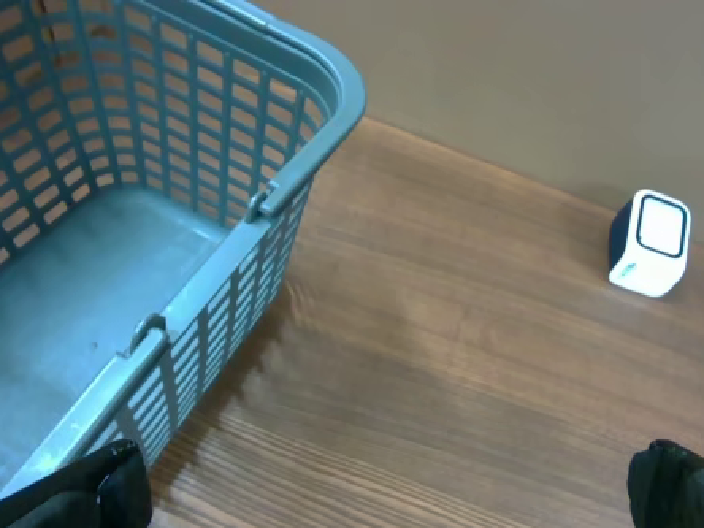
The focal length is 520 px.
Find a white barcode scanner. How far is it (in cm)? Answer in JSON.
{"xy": [647, 243], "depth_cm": 69.4}
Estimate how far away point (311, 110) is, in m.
0.452
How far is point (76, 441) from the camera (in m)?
0.206
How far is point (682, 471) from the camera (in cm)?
8.5
